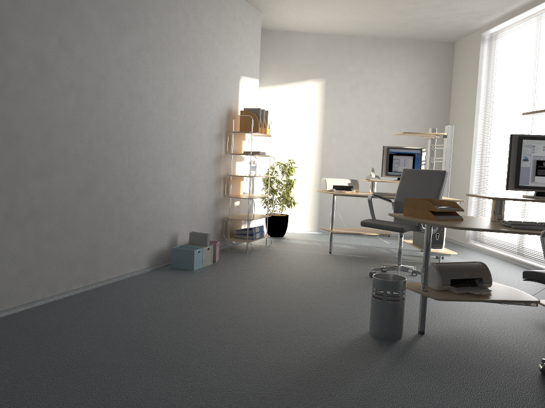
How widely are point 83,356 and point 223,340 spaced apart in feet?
2.52

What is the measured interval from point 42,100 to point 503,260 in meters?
5.29

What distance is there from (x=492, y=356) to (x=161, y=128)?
3.29 meters

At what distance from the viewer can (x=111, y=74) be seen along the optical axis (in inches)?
156

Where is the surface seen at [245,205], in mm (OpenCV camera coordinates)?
(-355, 15, 6541)

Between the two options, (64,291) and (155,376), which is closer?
(155,376)

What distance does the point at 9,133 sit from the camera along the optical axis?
314 centimetres

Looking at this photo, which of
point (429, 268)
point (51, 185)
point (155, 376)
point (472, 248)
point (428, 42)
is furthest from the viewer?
point (428, 42)

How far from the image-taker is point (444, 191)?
5904 mm

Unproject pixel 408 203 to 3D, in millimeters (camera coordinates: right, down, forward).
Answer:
(909, -4, 3370)

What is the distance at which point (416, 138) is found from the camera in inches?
305

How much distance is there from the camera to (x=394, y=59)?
7603 millimetres

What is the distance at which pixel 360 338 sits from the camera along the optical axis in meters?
3.09

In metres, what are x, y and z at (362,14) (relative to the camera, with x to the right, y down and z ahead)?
(1.15, -2.43, 6.45)

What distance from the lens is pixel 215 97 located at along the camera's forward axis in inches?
220

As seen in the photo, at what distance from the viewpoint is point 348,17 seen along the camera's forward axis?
6.60 meters

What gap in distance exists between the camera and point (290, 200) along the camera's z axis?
7.23m

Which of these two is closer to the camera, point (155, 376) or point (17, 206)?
point (155, 376)

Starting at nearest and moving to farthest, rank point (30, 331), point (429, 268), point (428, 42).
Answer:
point (30, 331) → point (429, 268) → point (428, 42)

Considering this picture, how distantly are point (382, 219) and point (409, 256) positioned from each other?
1.77 m

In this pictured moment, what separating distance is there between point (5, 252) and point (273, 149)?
4828 mm

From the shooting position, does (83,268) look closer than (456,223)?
No

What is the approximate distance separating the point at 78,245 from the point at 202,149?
6.54 feet
